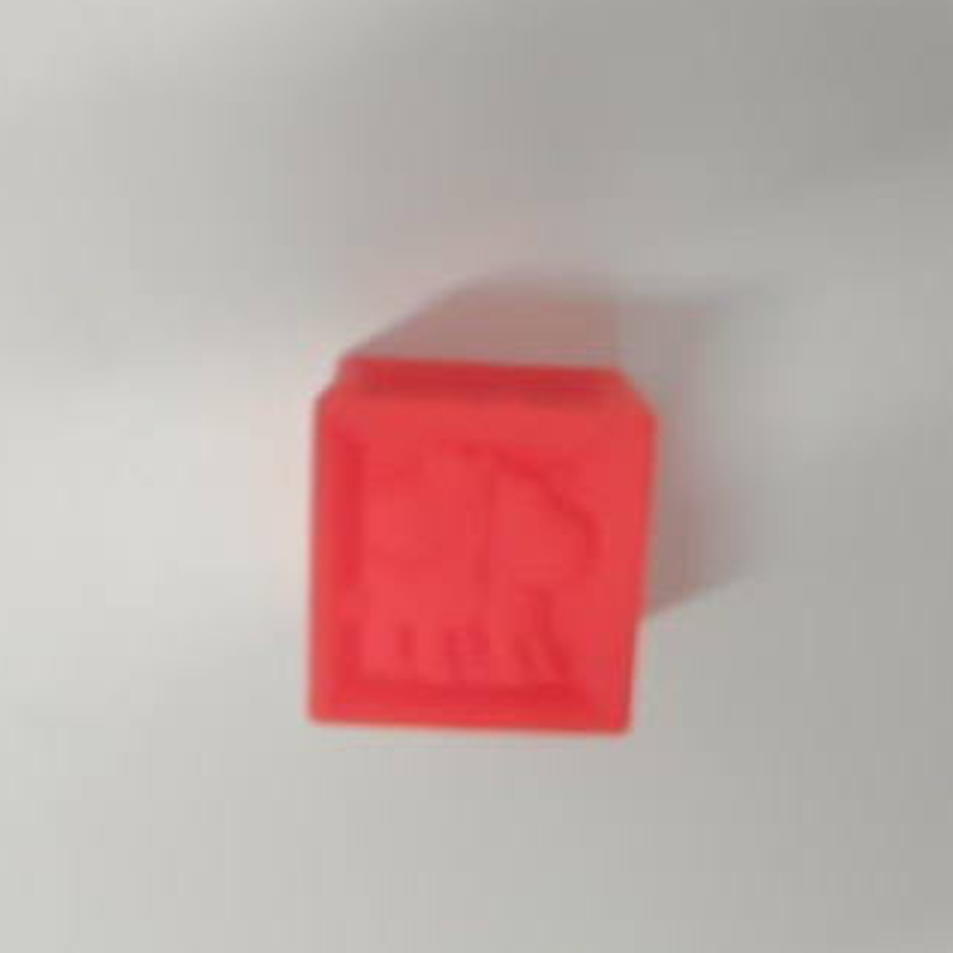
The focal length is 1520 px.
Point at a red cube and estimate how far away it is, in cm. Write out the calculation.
Position in the image: (479, 488)
Edge pixels: (314, 538), (645, 553)
Apparent size = √((645 - 314)² + (553 - 538)²) = 331 px
Physical size ≈ 5.3 cm
Depth = focal length · physical size / apparent size = 1520 · 5.3 / 331 = 24.3 cm
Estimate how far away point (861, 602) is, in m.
0.298
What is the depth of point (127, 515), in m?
0.295
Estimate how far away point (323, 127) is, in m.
0.274
